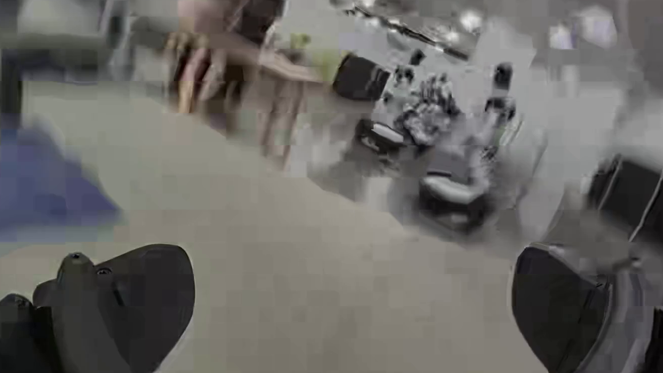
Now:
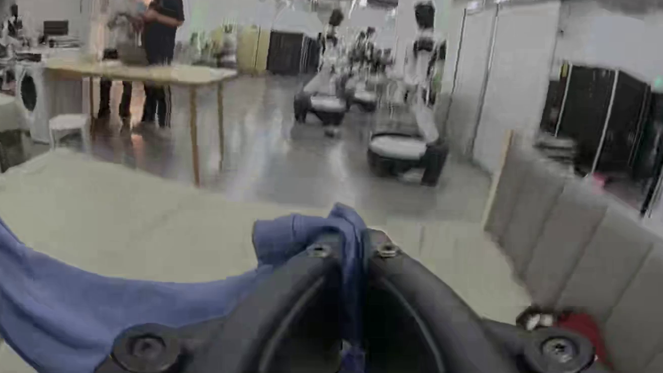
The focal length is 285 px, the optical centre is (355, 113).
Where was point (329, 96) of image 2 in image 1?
[388, 128]
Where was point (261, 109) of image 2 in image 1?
[322, 121]
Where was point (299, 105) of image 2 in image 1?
[362, 126]
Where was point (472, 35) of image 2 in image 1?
[535, 107]
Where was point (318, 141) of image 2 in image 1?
[372, 164]
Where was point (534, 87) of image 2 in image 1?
[586, 166]
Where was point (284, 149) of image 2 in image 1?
[334, 162]
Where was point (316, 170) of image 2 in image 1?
[365, 190]
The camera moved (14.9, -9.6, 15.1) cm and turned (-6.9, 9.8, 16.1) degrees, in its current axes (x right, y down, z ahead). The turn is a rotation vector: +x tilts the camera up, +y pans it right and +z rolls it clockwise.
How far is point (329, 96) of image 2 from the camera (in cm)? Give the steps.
Match in image 1: (388, 128)
Lens distortion: small
Corrected for the turn = (388, 128) rotated by (6.9, -9.8, -16.1) degrees = (338, 91)
Parallax in x = 338 - 329 = 9 px, too small to triangulate
Depth: about 392.1 cm
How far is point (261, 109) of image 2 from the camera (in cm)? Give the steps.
Match in image 1: (322, 121)
Lens distortion: small
Corrected for the turn = (322, 121) rotated by (6.9, -9.8, -16.1) degrees = (270, 103)
Parallax in x = 270 - 261 = 9 px, too small to triangulate
Depth: about 430.7 cm
